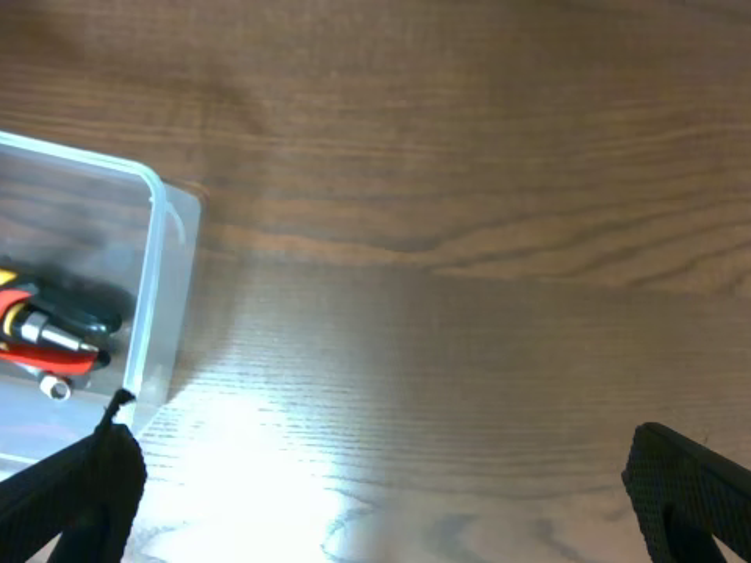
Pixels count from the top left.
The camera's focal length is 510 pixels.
Operator: To get my fingers lined up with the container at 63,211, which way and how far do I move sideways? Use a full sentence.
Robot: For the fingers to line up with the container at 63,211, the hand should shift 22.8cm to the left.
Operator: depth of the container at 63,211
Use a full sentence.
Robot: Looking through the camera, the container at 63,211 is about 36.0cm away.
